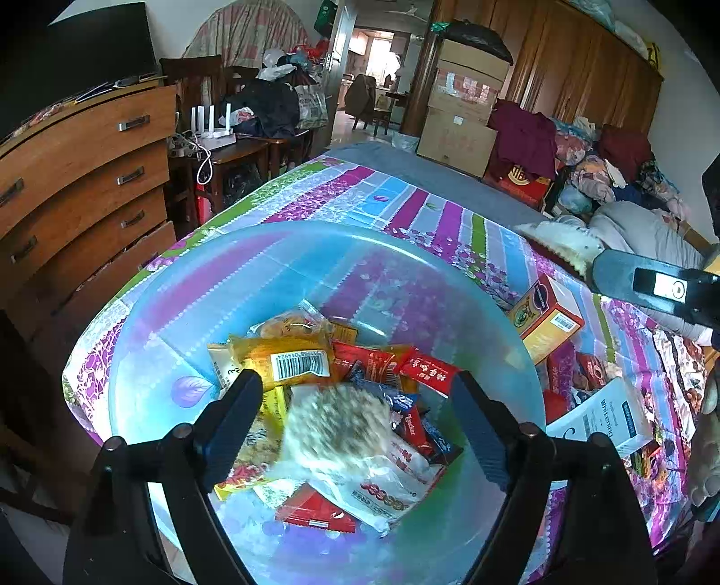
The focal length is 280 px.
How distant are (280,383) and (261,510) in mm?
119

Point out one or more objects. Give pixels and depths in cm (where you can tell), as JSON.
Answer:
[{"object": "striped floral sheet", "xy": [405, 197], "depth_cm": 74.5}, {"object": "clear blue basin", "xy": [148, 360]}]

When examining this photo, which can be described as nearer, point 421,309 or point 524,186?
point 421,309

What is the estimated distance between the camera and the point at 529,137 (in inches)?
47.14

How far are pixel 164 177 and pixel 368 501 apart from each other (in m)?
1.105

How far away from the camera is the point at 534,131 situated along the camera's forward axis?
1.191m

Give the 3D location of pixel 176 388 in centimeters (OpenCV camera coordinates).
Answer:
(-20.0, 9.7, 24.5)

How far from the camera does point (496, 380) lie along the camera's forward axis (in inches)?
9.44

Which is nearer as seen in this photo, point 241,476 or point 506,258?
point 241,476

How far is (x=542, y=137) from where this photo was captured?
117.5 centimetres

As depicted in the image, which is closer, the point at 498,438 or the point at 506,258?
the point at 498,438

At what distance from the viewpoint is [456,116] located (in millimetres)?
1309

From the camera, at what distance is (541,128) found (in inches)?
46.73

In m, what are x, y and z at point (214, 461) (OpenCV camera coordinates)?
(-0.041, 0.046, 0.062)

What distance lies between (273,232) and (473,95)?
1.683 metres

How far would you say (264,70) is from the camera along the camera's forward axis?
1.249 metres

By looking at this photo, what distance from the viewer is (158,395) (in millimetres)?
230

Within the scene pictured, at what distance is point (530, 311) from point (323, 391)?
1.057 feet
